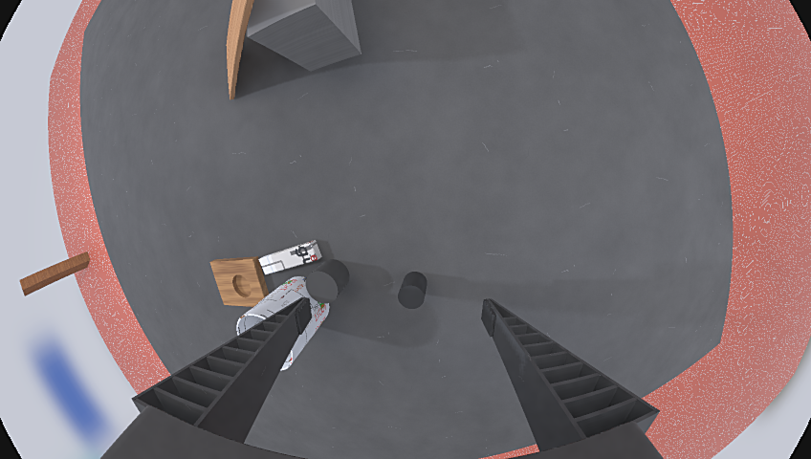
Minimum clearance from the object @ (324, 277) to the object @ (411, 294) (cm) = 4 centimeters
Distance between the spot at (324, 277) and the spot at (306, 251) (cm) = 3 centimeters
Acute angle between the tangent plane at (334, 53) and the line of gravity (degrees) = 0 degrees
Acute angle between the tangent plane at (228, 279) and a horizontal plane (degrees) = 2 degrees
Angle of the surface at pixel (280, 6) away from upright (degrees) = 90 degrees
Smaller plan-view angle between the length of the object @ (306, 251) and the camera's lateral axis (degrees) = 19 degrees
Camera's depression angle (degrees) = 74 degrees
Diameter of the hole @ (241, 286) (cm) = 2 centimeters
